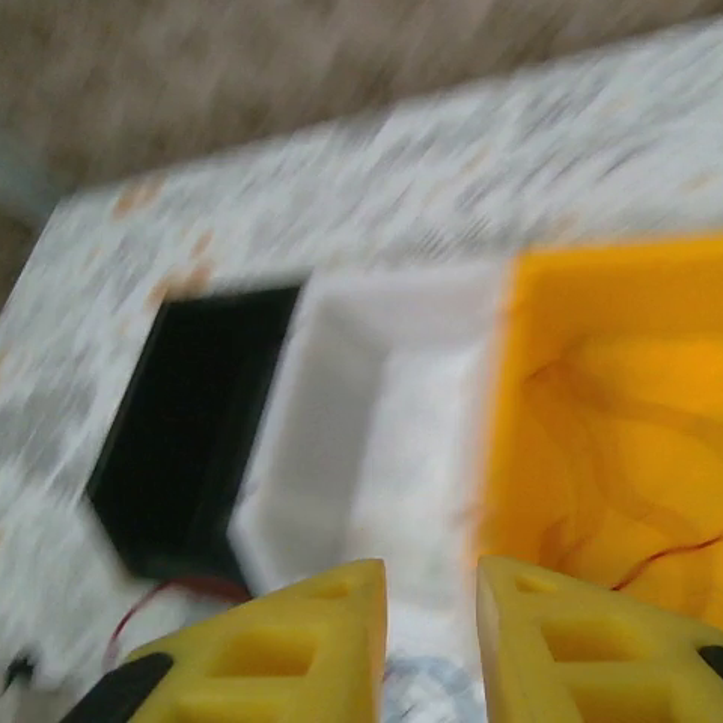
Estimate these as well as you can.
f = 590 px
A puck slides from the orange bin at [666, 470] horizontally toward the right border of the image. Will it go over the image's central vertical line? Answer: No.
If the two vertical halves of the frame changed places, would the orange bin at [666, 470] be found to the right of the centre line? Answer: No.
